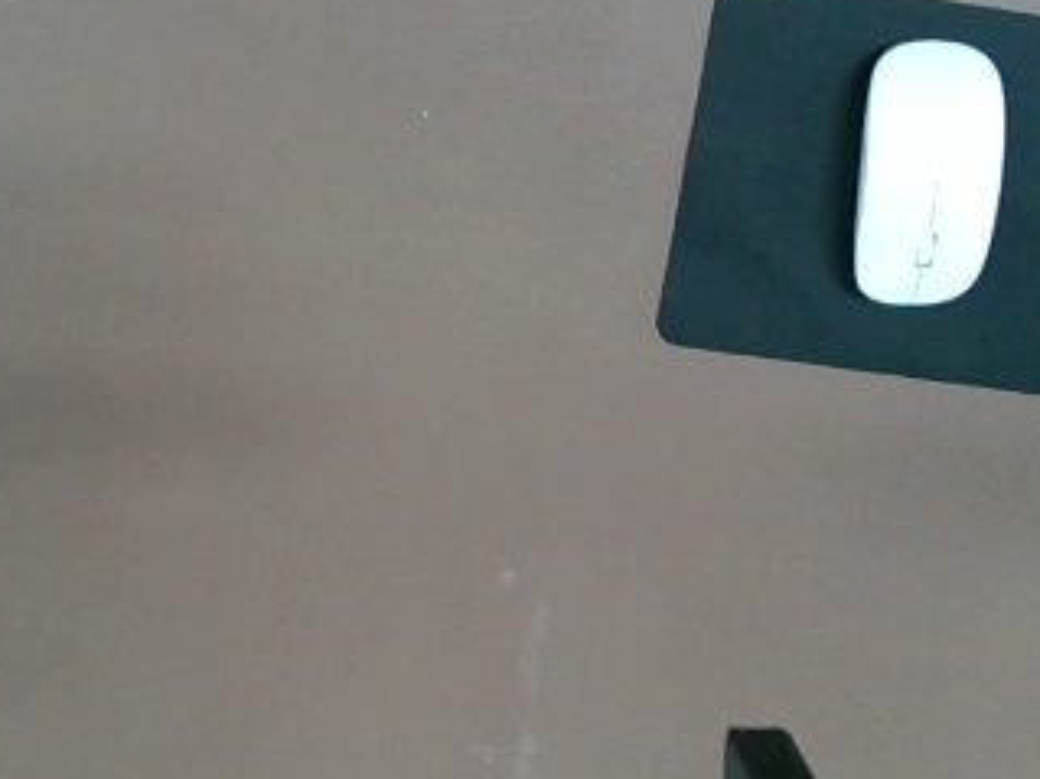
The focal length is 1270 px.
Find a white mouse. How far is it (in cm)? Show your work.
Location: (937, 99)
Endpoints: (920, 304), (942, 41)
Apparent size = sqrt((942 - 920)**2 + (304 - 41)**2) = 264 px
Real size ~ 11.1 cm
Depth = focal length * real size / apparent size = 1270 * 11.1 / 264 = 53.4 cm
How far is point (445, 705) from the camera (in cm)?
59.3
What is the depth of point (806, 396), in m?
0.57
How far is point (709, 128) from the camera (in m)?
0.54
